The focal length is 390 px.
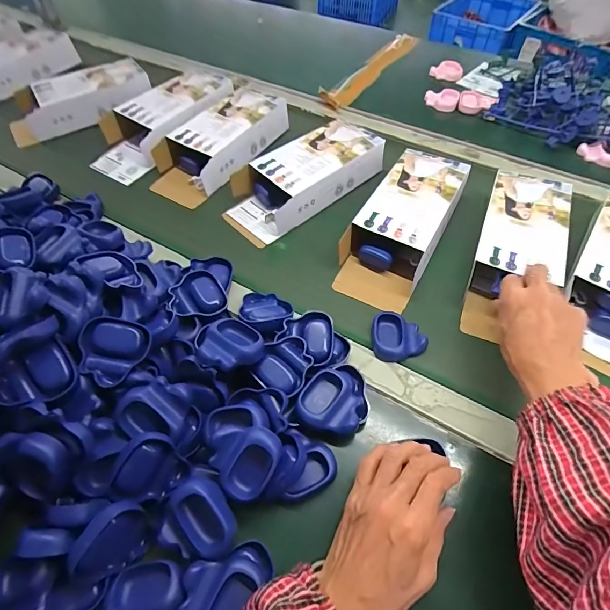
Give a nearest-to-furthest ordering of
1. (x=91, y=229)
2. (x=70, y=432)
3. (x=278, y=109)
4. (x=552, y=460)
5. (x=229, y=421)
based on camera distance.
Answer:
(x=552, y=460) < (x=70, y=432) < (x=229, y=421) < (x=91, y=229) < (x=278, y=109)

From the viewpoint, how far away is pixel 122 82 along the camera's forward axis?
65.4cm

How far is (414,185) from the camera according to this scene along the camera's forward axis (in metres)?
0.526

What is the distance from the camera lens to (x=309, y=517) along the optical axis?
36.7 cm

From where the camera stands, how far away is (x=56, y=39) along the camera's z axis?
0.728 metres

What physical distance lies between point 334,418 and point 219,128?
454 mm

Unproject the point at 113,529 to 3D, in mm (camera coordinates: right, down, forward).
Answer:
(-148, 174, 304)

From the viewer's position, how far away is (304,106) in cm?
71.6

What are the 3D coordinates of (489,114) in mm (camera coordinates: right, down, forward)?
(325, -334, 691)

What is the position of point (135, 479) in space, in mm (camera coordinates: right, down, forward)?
(-143, 147, 332)

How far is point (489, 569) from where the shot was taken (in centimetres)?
38.3

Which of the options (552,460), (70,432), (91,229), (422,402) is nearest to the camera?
(552,460)

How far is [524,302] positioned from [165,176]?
51.2 cm

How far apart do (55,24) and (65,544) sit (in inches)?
40.00

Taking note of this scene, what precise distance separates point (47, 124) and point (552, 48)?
77.38 inches

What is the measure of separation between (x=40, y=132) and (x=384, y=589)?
0.749 m

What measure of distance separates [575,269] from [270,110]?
0.484 metres

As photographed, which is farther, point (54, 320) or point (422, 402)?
point (422, 402)

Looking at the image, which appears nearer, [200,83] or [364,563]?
[364,563]

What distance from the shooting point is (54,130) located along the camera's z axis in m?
0.631

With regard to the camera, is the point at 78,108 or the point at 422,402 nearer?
the point at 422,402

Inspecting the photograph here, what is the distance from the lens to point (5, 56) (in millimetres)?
673

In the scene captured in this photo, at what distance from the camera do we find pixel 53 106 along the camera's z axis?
2.026 feet
